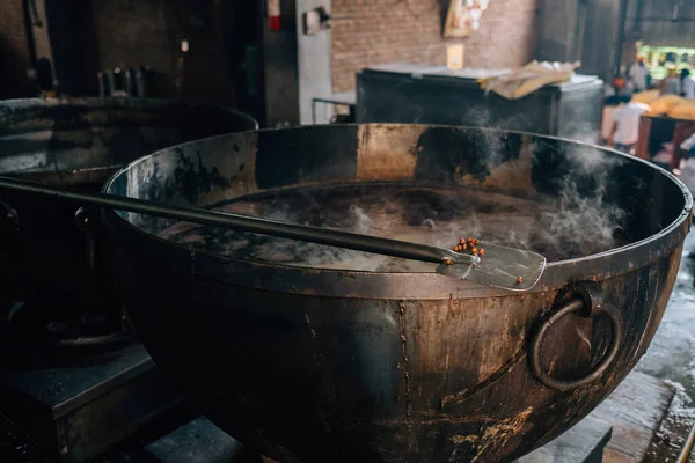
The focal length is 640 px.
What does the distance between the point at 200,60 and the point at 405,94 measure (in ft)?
12.8

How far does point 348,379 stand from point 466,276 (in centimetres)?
41

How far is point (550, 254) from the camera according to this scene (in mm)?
2467

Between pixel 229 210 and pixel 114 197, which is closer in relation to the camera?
pixel 114 197

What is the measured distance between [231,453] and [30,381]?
0.99m

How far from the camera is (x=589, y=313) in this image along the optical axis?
151 cm

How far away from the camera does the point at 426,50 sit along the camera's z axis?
10.9 m

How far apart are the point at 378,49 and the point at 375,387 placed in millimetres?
8988

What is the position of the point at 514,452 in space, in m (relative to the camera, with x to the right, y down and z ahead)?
(0.48, 0.64, 1.85)

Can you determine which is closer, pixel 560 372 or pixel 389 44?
pixel 560 372

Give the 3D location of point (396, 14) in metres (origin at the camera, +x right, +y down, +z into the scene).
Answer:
(0.78, -3.44, 10.13)

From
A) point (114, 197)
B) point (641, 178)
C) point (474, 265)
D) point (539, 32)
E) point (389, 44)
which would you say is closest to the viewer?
point (474, 265)

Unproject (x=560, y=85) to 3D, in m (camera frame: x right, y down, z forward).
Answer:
(1.88, -1.29, 5.64)

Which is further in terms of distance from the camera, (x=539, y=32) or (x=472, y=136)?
(x=539, y=32)

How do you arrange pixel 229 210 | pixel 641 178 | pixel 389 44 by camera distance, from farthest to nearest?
pixel 389 44 → pixel 229 210 → pixel 641 178

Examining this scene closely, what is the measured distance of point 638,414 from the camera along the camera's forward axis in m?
3.02

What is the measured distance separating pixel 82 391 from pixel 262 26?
21.1ft

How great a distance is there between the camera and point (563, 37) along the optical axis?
42.8 feet

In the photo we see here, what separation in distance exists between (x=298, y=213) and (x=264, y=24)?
5.81 metres

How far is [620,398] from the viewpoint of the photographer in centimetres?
313

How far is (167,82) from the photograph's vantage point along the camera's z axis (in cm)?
989

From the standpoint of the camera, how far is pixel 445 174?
11.3ft

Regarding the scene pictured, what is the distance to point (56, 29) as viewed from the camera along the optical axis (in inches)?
401
